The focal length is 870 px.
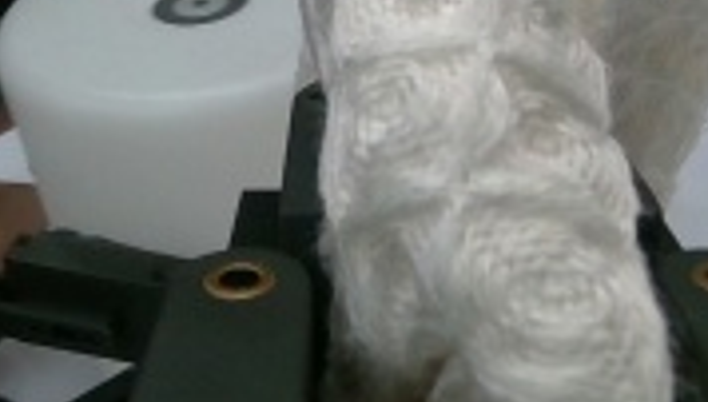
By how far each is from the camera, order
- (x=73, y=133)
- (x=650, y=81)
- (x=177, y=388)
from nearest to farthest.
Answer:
(x=177, y=388)
(x=650, y=81)
(x=73, y=133)

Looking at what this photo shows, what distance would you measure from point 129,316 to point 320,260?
0.288 feet

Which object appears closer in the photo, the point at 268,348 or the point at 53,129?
the point at 268,348

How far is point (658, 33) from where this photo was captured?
10.0cm

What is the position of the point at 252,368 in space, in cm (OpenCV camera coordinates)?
(-0.8, 1.2, 6.6)

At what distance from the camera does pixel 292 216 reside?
85 mm

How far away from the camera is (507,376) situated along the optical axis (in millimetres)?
65

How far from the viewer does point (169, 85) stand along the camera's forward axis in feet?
0.520

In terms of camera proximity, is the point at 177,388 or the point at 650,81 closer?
the point at 177,388

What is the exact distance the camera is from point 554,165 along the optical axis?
2.75 inches

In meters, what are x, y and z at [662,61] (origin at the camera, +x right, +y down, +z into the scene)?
(0.038, -0.017, 0.105)

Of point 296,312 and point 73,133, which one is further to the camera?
point 73,133

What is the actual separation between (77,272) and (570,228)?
0.111 m

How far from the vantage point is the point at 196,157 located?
16.1cm

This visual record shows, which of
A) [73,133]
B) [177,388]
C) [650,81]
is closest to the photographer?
[177,388]

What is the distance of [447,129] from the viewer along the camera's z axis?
0.069m

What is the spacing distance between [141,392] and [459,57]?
0.036 m

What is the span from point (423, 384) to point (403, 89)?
2.5 centimetres

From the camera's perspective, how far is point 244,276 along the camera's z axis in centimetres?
7.9

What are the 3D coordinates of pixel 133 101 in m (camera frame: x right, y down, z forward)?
(-0.040, -0.018, 0.157)

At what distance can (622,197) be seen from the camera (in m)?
0.071

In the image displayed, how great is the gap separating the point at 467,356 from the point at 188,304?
0.023m
